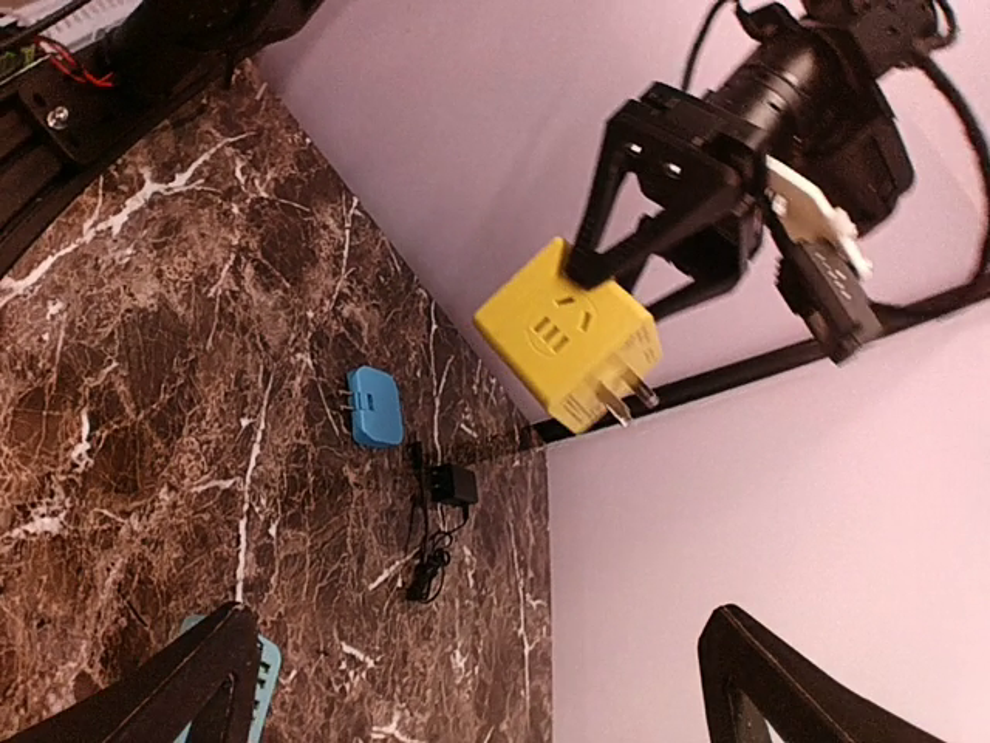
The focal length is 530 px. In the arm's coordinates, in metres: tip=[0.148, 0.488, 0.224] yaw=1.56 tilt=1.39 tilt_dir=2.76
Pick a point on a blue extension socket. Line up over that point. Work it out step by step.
Blue extension socket: at (376, 426)
Where the gripper would land: (61, 630)
Error right in the image ~ 0.180 m
Error up in the image ~ 0.225 m
Image right, in the arm's axes = (cos(yaw), sin(yaw)) = (cos(1.56), sin(1.56)) = (0.011, 1.000)
Image up, in the arm's axes = (-sin(yaw), cos(yaw)) = (-1.000, 0.011)
Move = error right * image right + error up * image up = 0.180 * (0.011, 1.000) + 0.225 * (-1.000, 0.011) = (-0.223, 0.182) m
Goal = tip + move = (0.148, 0.488) + (-0.223, 0.182) = (-0.075, 0.670) m
Distance to move = sqrt((-0.223)**2 + 0.182**2) = 0.288 m
Lined up to begin with (within 0.02 m)? 0.288 >= 0.02, so no
